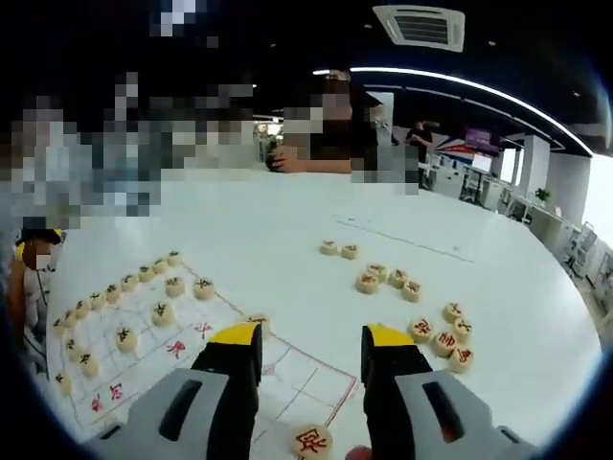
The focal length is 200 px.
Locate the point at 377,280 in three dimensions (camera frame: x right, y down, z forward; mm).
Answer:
(81, 58, 228)

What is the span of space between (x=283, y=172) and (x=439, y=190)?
242.7 centimetres

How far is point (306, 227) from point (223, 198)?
0.300 m

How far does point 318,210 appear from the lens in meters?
0.466

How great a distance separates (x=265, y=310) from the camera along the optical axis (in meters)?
0.194

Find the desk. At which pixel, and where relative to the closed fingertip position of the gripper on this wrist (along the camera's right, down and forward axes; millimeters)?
[287, 217], offset (-59, -86, 297)

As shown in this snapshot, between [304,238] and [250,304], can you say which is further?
[304,238]

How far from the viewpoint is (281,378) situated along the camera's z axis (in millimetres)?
127

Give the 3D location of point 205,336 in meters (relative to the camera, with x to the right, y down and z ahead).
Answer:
(-0.098, 0.098, 0.152)

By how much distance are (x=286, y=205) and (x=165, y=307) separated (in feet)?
1.218

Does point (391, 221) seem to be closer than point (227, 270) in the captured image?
No

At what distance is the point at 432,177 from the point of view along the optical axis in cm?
236.9

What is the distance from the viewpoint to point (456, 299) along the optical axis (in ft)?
0.663

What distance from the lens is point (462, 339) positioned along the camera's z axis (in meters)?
0.141

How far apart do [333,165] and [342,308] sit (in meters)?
0.838

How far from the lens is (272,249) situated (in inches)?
11.89

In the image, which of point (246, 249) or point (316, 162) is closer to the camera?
point (246, 249)

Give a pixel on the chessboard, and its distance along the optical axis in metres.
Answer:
[298, 378], 0.128 metres

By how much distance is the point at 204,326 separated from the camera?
16.2 centimetres
